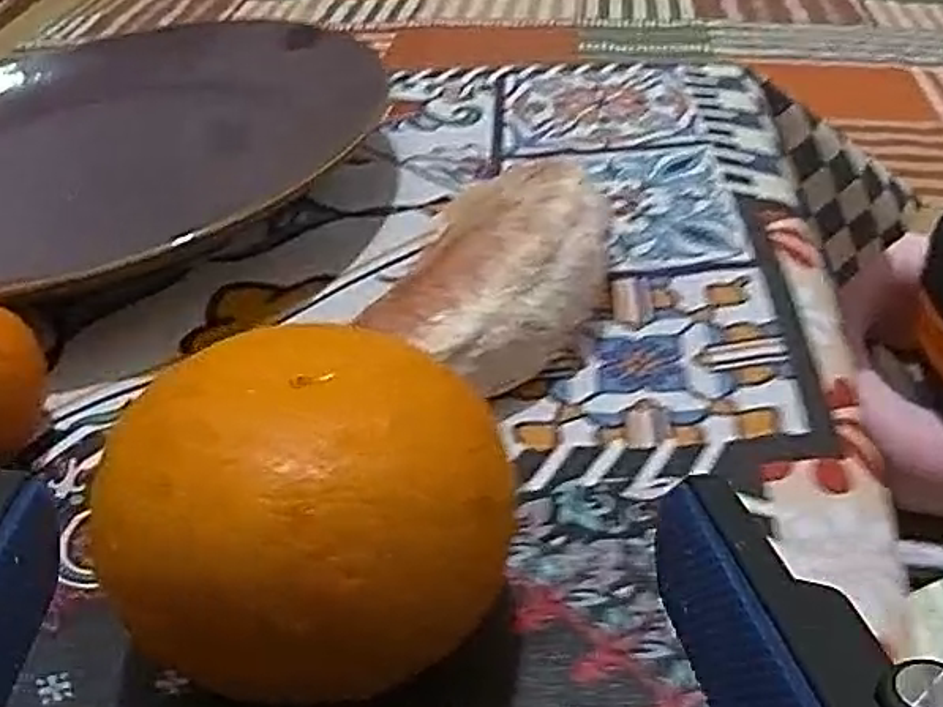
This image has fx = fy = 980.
(1) 0.1 m of clearance, enough for the large orange at (x=305, y=535)? (yes/no)
Solution: yes
(2) Is it the wrapped pinkish pomelo wedge at (x=507, y=291) or the large orange at (x=305, y=535) that's closer to the camera?
Solution: the large orange
(3) Tell me how far it is between the wrapped pinkish pomelo wedge at (x=507, y=291) and the large orange at (x=305, y=535).
Solution: 0.092 m
